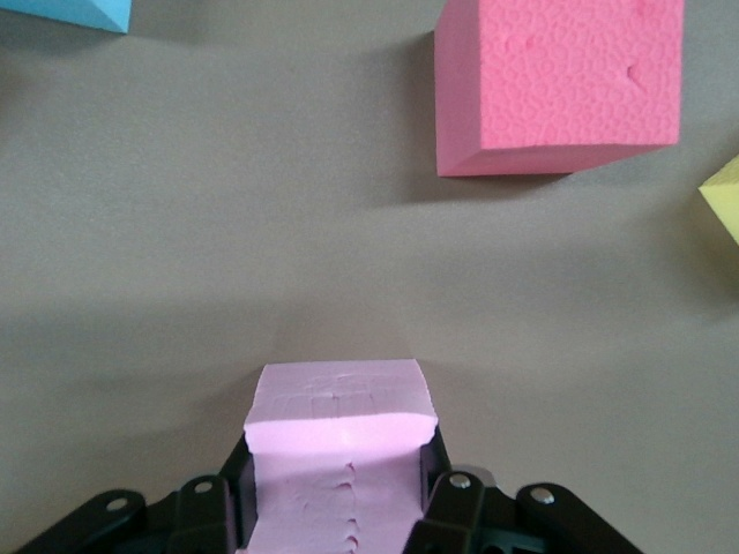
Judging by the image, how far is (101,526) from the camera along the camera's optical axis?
0.320 feet

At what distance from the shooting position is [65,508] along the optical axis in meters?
0.19

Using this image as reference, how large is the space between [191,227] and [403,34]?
11.5 cm

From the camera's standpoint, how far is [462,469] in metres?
0.20

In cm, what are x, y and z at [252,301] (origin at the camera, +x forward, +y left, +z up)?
(18.4, 4.9, -0.9)

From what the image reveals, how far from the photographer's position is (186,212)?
178mm

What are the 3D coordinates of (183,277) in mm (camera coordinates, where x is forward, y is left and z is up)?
(181, 77, 1)

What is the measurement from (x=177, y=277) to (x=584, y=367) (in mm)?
179

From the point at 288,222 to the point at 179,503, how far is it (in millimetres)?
108

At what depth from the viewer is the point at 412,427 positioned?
0.444ft

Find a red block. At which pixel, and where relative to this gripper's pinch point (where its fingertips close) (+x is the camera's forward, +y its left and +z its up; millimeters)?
[554, 87], offset (-39, -62, 114)

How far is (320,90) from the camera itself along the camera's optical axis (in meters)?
0.18

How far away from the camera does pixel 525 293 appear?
19.2cm

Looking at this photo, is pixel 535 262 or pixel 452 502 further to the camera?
pixel 535 262

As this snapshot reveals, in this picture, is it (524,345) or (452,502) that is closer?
(452,502)

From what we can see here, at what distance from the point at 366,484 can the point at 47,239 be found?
155 mm

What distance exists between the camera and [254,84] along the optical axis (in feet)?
0.57

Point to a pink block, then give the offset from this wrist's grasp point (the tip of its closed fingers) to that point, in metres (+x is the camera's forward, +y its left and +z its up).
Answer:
(340, 444), offset (-0.029, -0.001, 0.010)

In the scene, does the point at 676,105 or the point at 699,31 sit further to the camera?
the point at 699,31
